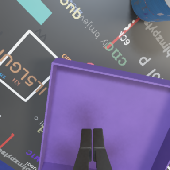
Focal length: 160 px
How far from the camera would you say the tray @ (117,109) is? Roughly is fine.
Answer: 0.30 metres
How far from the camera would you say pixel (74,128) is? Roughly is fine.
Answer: 0.31 metres
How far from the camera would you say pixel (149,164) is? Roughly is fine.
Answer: 0.34 metres
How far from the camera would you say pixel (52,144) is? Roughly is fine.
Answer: 0.33 metres
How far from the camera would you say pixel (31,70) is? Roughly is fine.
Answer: 0.28 metres
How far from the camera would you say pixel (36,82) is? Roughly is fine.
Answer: 0.28 metres
